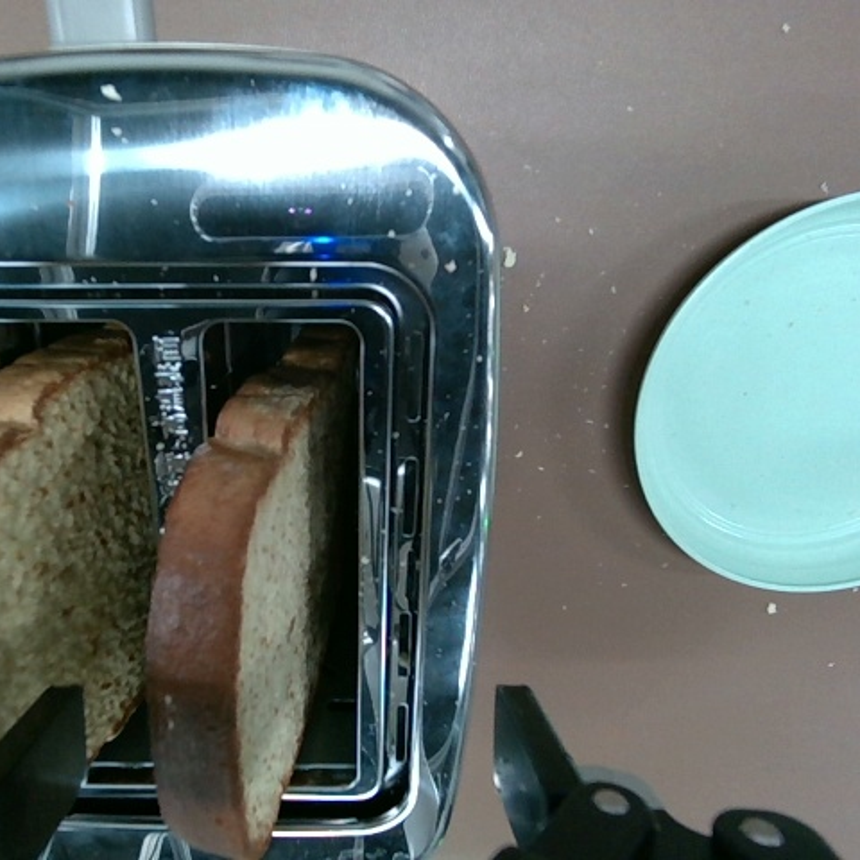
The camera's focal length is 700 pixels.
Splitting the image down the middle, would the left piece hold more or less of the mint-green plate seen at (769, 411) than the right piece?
Less
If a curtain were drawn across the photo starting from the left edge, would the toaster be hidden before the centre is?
Yes
